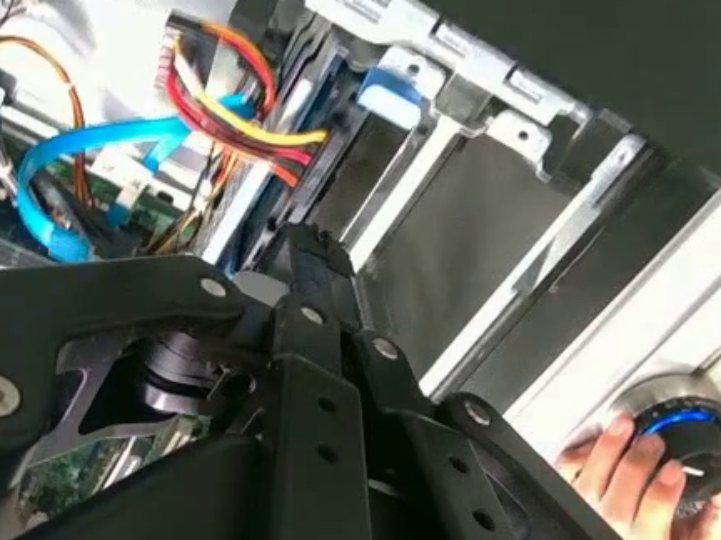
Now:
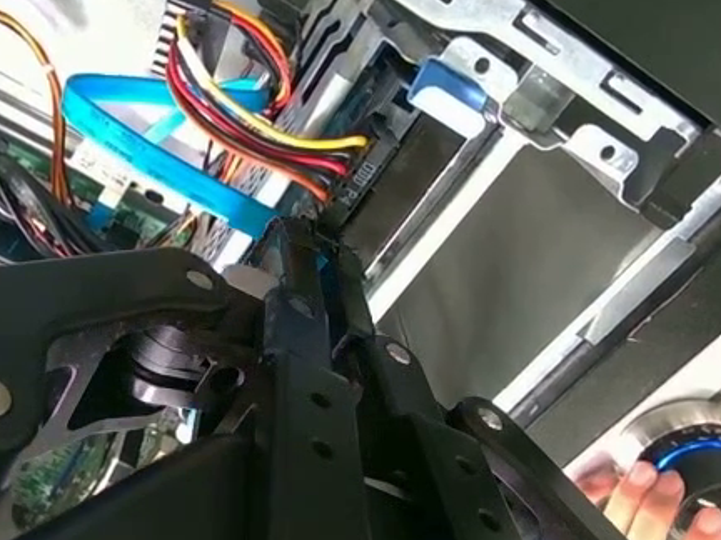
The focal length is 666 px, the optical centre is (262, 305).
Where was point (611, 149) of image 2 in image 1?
[525, 133]
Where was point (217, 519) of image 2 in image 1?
on the gripper
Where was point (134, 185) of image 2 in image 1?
[148, 188]
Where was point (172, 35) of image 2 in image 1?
[171, 54]
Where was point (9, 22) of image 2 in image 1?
[35, 47]
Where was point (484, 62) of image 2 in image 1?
[414, 67]
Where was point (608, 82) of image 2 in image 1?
[509, 78]
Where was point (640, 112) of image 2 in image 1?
[537, 102]
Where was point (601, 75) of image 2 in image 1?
[503, 73]
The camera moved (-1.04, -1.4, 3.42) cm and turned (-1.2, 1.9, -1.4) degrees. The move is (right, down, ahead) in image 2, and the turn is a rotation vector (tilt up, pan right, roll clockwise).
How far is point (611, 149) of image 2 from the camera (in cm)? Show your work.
In image 1: (525, 133)
Lens distortion: small
Without the rotation = (525, 133) rotated by (1.2, -1.9, 1.4) degrees = (505, 126)
Disparity in x = 505 − 611 = -106 px
Pixels from centre = 505 − 262 = 243 px
Depth = (focal length × move right − pixels from centre × move ahead) / disparity = (666 × (-1.04) − 243 × 3.42) / (-106) = (-692.64 − 831.06) / (-106) = -1523.7 / (-106) = 14.4 cm
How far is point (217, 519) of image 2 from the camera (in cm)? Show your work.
In image 1: it moves with the camera, so can't triangulate
Depth ≈ 7.4 cm
